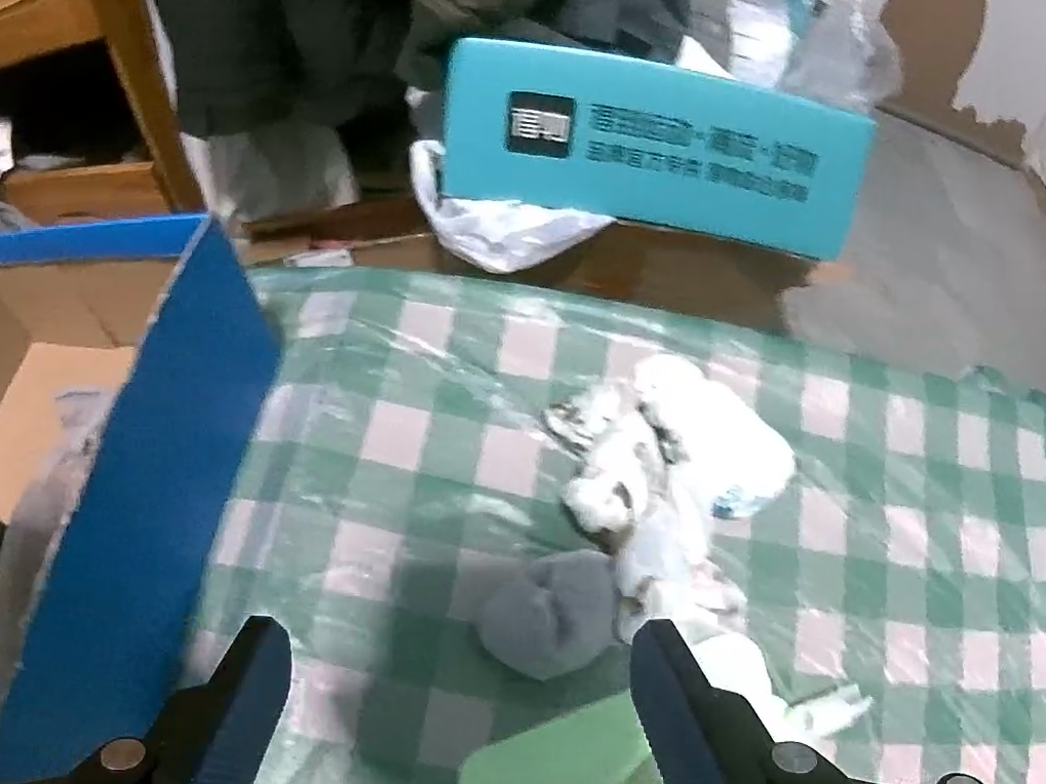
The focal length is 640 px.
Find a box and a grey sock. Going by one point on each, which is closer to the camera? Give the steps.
Box: pixel (610, 134), depth ~ 42.4 cm
Grey sock: pixel (547, 621), depth ~ 25.2 cm
Comparison: 25.2 < 42.4
Closer to the camera: grey sock
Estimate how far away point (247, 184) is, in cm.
70.4
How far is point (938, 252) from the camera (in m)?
0.90
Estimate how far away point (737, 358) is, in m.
0.34
